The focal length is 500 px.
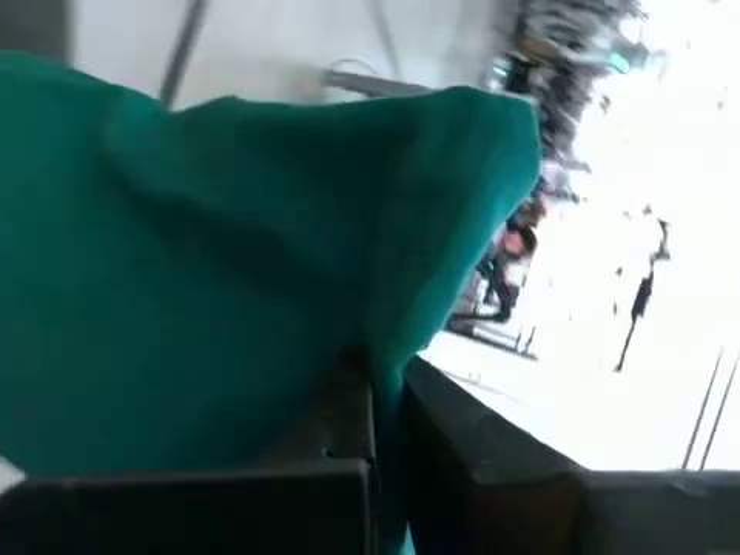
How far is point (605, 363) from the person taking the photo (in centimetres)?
312.4

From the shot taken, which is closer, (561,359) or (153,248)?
(153,248)

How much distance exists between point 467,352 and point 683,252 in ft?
4.660

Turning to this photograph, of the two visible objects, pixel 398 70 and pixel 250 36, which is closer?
pixel 250 36

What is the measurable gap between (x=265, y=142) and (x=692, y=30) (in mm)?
4343

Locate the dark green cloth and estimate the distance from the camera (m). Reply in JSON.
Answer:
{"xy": [181, 245], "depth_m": 0.133}

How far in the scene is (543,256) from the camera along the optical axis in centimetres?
349.1

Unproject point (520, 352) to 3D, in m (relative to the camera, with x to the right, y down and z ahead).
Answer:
(0.971, 0.487, 3.338)

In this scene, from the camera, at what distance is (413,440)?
0.264ft

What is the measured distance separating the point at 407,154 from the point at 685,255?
11.588 feet

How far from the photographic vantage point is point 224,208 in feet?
0.412

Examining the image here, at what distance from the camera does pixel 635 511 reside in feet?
0.125

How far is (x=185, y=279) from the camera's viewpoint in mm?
131

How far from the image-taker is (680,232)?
3.153m

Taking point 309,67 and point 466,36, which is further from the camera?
point 466,36

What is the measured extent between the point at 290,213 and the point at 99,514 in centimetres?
9.3

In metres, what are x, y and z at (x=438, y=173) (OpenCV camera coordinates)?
(0.014, -0.021, 0.103)

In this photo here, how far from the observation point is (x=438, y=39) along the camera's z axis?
11.174ft
